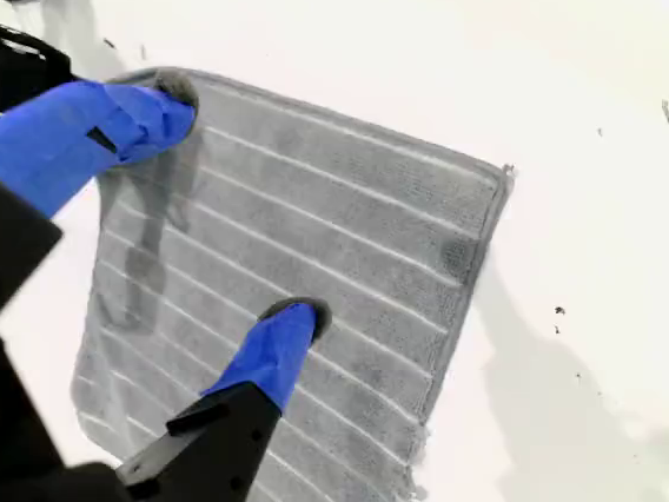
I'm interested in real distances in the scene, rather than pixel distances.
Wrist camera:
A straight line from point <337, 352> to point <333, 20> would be 17.2 centimetres long.
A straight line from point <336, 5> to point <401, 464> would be 23.5 centimetres long.
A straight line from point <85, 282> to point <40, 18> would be 20.9 centimetres long.
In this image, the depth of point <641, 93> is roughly 20.2 centimetres.
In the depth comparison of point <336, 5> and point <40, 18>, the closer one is point <336, 5>.
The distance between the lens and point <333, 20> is 27.5 centimetres.
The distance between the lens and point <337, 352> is 28.3 centimetres.
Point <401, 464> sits 26.8 centimetres from the camera.
